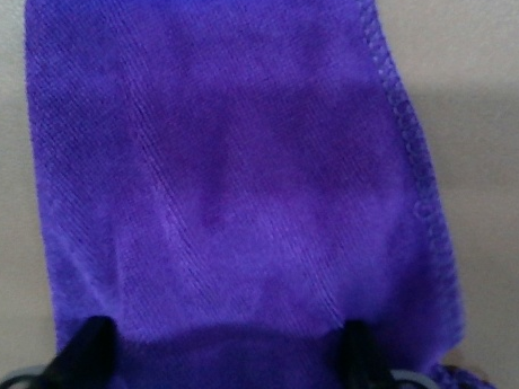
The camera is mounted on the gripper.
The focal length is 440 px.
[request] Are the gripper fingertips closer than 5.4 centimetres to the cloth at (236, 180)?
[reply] no
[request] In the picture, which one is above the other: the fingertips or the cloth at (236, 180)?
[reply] the cloth at (236, 180)
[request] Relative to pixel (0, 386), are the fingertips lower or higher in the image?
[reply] higher
